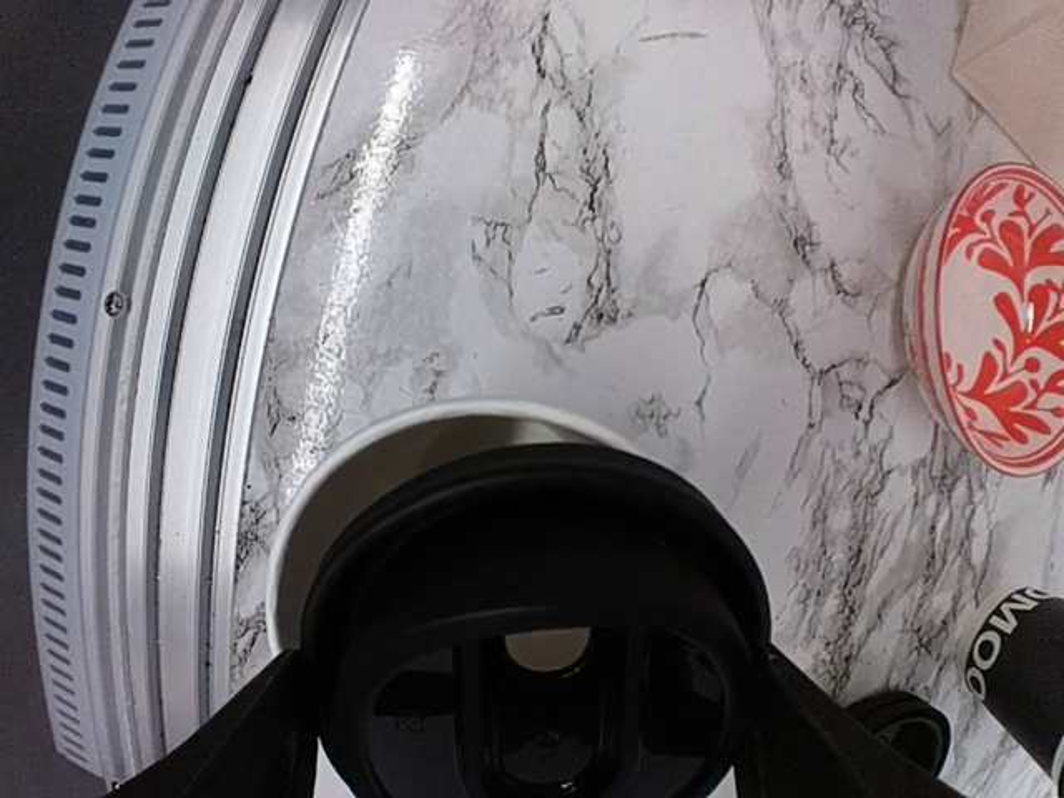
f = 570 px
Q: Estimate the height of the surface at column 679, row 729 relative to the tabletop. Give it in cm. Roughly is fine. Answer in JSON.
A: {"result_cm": 13}
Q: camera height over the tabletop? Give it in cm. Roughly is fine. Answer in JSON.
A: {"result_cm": 20}
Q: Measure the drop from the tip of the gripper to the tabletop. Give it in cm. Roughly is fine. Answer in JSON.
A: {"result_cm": 12}
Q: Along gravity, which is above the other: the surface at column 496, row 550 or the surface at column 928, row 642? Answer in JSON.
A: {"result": "surface at column 496, row 550"}
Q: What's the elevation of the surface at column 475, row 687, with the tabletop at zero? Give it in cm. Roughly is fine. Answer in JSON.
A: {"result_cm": 13}
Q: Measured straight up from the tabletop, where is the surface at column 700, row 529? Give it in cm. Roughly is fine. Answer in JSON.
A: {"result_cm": 12}
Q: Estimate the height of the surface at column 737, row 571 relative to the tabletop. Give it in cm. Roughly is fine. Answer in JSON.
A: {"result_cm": 12}
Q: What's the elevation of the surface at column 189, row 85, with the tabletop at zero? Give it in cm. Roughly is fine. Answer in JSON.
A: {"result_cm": 0}
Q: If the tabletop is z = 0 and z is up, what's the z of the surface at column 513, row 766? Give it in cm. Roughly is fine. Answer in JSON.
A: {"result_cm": 13}
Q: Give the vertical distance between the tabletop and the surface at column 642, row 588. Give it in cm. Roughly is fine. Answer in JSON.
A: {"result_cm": 14}
